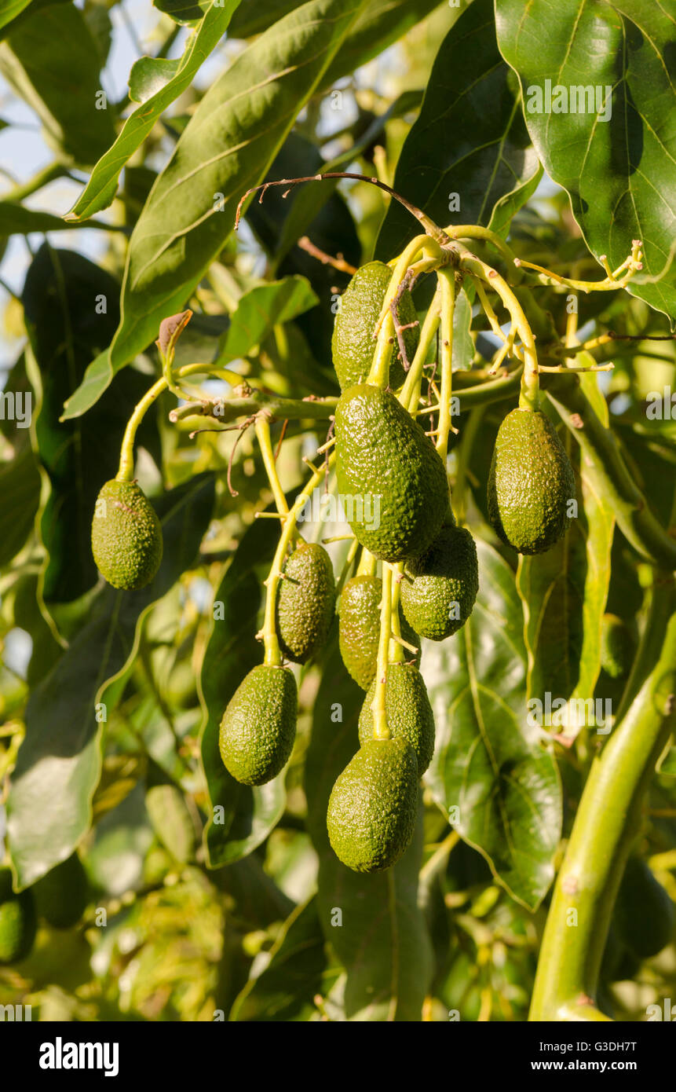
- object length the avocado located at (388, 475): 3.2in
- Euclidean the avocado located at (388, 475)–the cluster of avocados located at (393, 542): 1.3in
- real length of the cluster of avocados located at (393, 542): 10.8in
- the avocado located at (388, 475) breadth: 1.9in
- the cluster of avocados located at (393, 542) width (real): 7.4in
